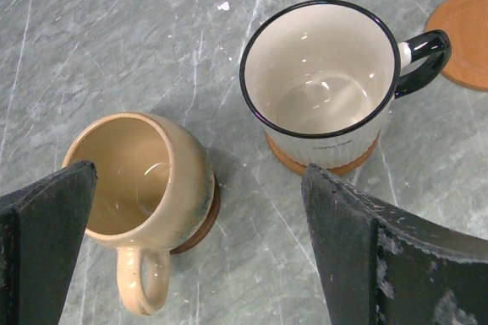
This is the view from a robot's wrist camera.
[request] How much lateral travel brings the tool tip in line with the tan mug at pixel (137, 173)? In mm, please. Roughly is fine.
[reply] left by 58 mm
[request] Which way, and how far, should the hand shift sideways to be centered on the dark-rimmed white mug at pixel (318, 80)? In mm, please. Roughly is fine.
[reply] right by 85 mm
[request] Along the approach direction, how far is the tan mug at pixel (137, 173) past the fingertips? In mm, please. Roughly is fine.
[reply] ~83 mm
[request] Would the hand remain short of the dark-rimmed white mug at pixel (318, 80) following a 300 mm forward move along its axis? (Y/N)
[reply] N
